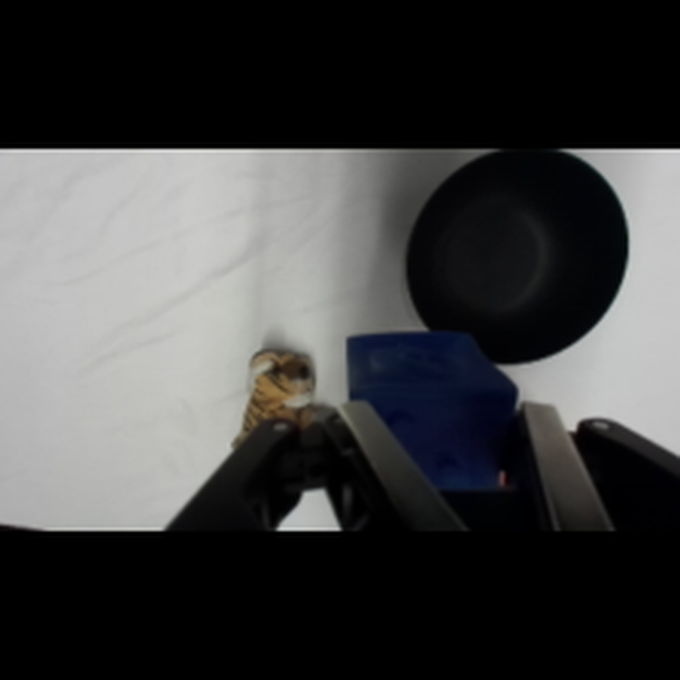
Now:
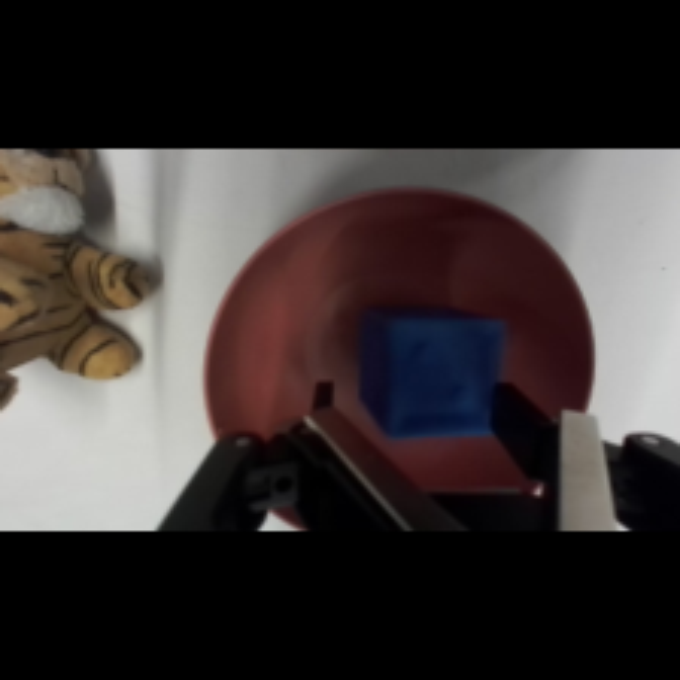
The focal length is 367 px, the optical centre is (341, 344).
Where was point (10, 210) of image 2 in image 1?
[290, 404]
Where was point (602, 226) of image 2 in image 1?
[566, 394]
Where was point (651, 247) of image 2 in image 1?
[595, 404]
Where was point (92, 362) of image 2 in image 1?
hidden
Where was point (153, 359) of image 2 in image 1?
hidden
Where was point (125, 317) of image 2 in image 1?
hidden
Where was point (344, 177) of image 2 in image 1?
hidden
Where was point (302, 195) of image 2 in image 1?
hidden
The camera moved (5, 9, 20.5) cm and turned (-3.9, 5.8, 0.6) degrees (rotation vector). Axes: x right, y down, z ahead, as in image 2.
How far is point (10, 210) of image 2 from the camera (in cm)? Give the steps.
Same point in image 1: (290, 404)
Lens distortion: small
Corrected for the turn = (290, 404) rotated by (3.9, -5.8, -0.6) degrees = (253, 380)
Disparity in x = 253 - 10 = 243 px
Pixels from centre = 253 - 341 = -88 px
Depth = (focal length · move right - pixels from centre · move ahead) / disparity = (367 · 5 - (-88) · 20.5) / 243 = (1835 - (-1804)) / 243 = 3639 / 243 = 15.0 cm
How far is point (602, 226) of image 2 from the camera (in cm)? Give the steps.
Same point in image 1: (566, 394)
Lens distortion: small
Corrected for the turn = (566, 394) rotated by (3.9, -5.8, -0.6) degrees = (517, 365)
Disparity in y = 365 - 226 = 139 px
Pixels from centre = 365 - 344 = 21 px
Depth = (focal length · move down - pixels from centre · move ahead) / disparity = (367 · 9 - 21 · 20.5) / 139 = (3303 - 430.5) / 139 = 2872.5 / 139 = 20.7 cm
